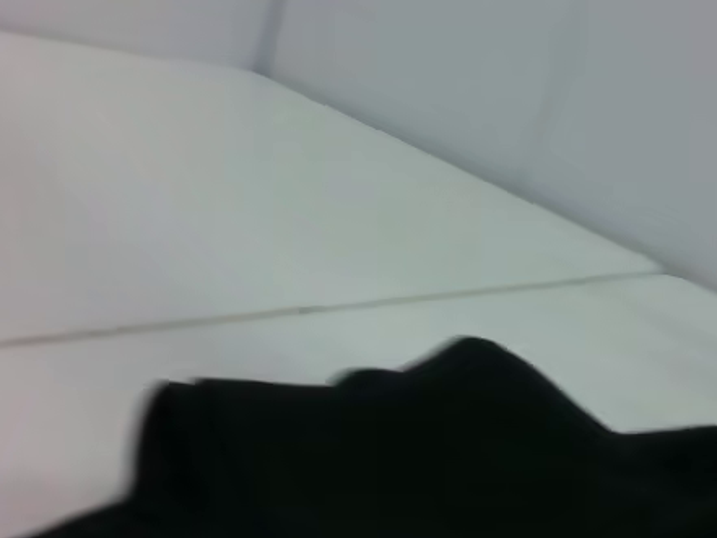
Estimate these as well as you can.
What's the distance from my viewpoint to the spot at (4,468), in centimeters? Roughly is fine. Approximately 32 centimeters.
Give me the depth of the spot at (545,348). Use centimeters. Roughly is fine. 58 centimeters, roughly.
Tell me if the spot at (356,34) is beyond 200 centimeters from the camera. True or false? false
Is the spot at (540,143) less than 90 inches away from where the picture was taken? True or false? true
